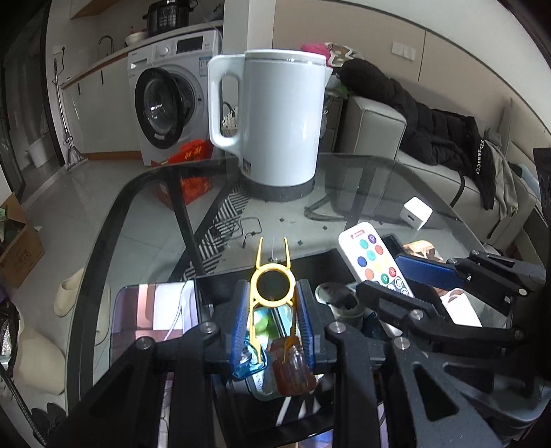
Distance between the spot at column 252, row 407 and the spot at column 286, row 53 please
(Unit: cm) 39.0 cm
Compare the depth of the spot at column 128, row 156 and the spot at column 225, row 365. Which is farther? The spot at column 128, row 156
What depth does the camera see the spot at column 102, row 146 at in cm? 134.4 cm
